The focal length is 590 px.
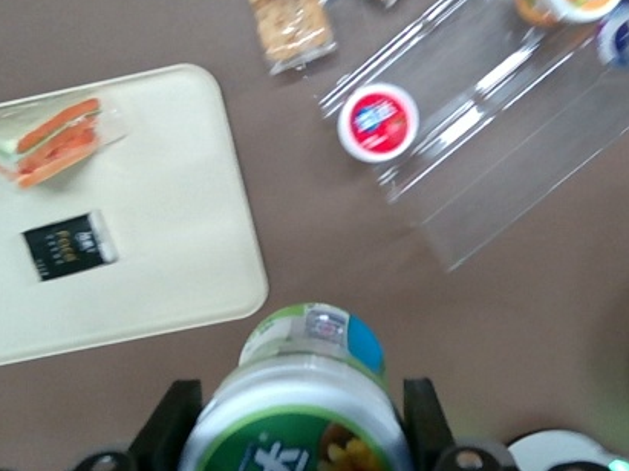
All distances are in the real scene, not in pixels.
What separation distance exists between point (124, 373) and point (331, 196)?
0.300m

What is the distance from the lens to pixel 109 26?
56.4cm

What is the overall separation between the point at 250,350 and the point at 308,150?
0.427 m

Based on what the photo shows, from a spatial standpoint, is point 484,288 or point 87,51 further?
point 484,288

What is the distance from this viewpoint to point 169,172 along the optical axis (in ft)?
1.966

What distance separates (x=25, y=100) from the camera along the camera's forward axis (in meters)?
0.581

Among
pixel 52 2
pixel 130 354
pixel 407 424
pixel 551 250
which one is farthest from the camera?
pixel 130 354

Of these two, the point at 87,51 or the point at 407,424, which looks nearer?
the point at 407,424

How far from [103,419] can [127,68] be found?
0.386 m

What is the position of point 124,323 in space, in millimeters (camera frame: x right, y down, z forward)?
(-201, 93, 644)

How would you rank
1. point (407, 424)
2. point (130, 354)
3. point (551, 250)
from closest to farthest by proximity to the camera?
point (407, 424) < point (551, 250) < point (130, 354)

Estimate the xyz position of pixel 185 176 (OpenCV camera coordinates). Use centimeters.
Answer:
(-12.9, -6.0, 60.0)

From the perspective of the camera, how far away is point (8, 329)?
25.62 inches

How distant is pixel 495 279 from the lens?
622 mm

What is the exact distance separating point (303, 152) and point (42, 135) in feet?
0.781

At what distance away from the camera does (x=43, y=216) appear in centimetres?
61.6

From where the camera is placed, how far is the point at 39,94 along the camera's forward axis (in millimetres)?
584

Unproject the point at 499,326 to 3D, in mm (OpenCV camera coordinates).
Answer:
(201, 98, 636)

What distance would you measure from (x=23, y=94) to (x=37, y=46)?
49 millimetres

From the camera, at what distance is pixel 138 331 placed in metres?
0.646

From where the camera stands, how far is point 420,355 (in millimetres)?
648

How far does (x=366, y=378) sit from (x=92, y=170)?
20.61 inches
